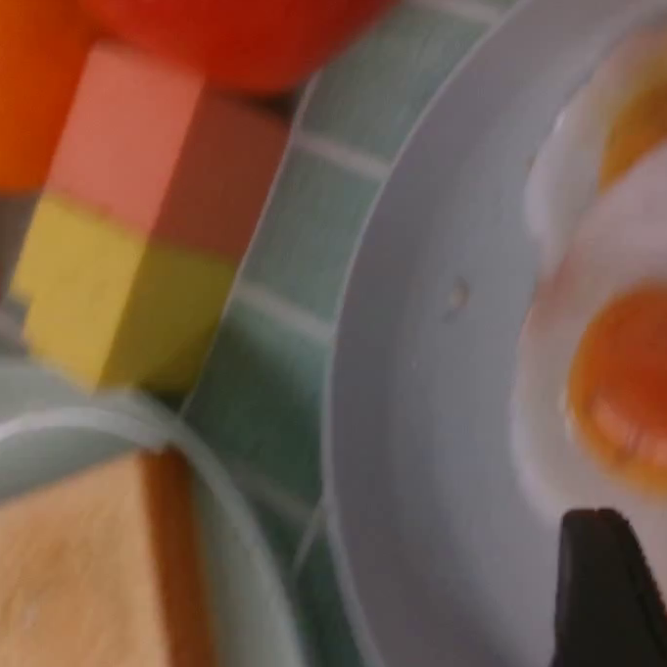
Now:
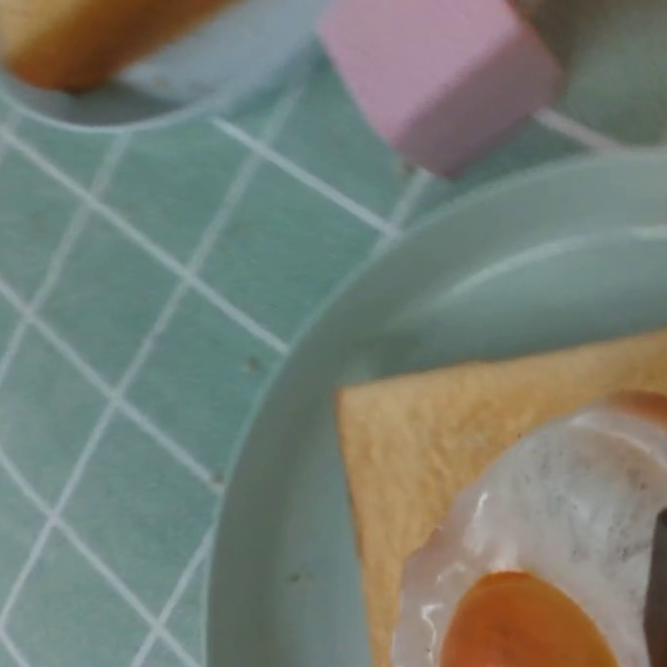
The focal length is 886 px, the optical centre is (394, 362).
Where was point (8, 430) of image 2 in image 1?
out of view
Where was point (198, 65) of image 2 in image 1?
out of view
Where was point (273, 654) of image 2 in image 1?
out of view
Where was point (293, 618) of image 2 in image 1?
out of view
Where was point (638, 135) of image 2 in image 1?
hidden
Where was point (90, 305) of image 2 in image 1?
out of view
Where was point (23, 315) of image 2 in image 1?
out of view
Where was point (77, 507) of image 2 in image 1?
out of view
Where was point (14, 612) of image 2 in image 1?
out of view
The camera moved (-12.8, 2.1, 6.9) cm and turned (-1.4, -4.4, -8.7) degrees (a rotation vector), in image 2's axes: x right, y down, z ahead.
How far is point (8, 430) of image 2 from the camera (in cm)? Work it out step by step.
In image 1: out of view, so can't triangulate
Depth ≈ 28.3 cm
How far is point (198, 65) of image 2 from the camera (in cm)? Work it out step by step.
In image 1: out of view, so can't triangulate
Depth ≈ 24.7 cm
